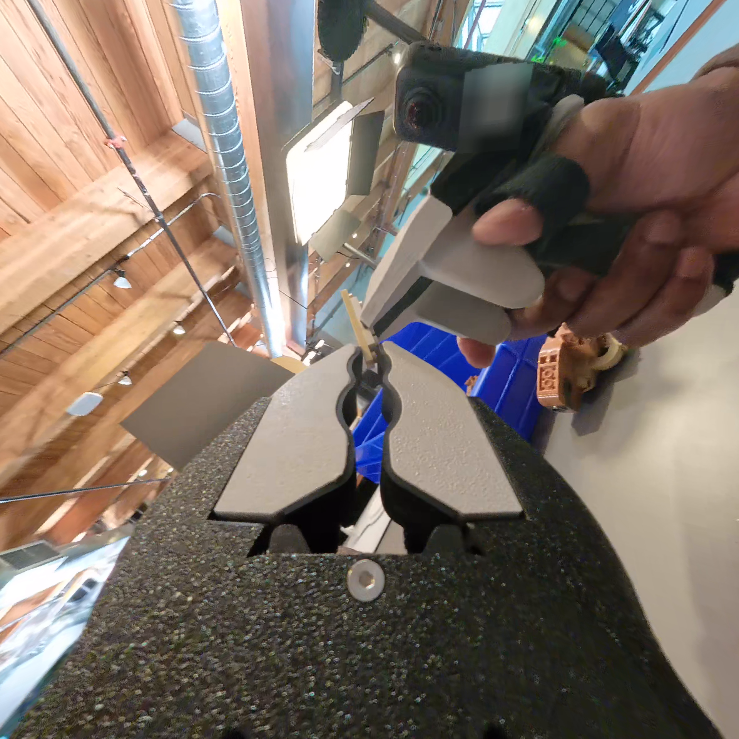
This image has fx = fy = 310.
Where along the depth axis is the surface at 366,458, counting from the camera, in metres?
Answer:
0.377
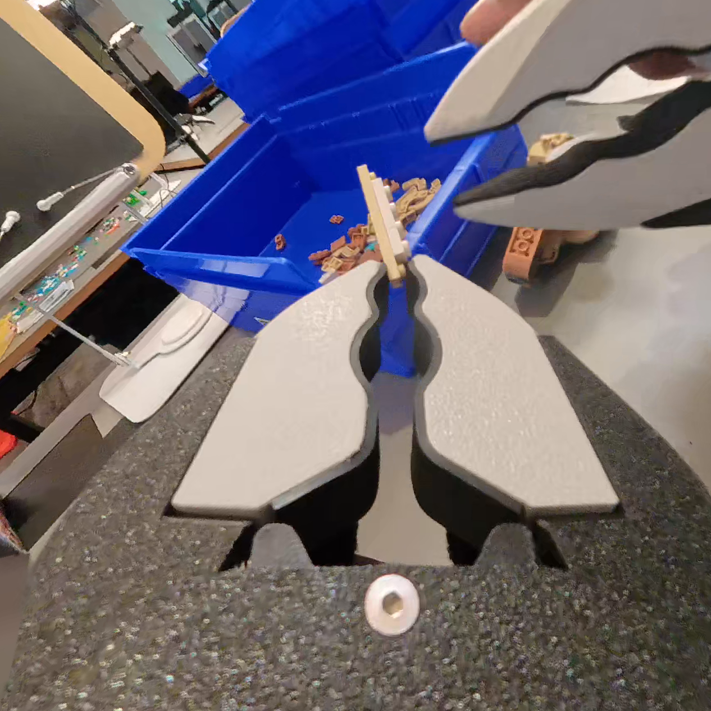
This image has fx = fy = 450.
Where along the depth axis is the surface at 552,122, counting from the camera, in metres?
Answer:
0.392
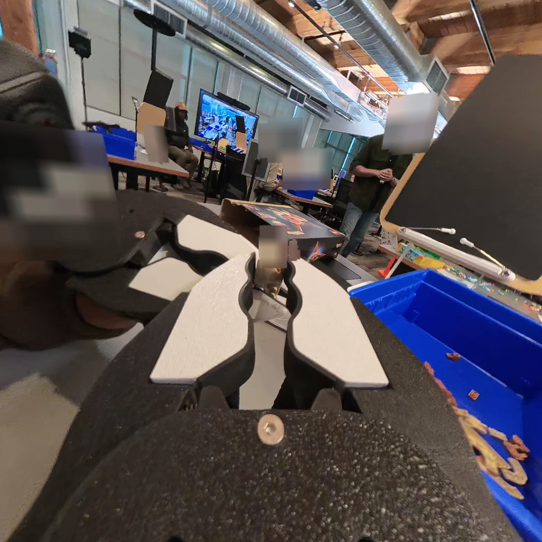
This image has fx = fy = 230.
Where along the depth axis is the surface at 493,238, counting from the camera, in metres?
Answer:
0.432
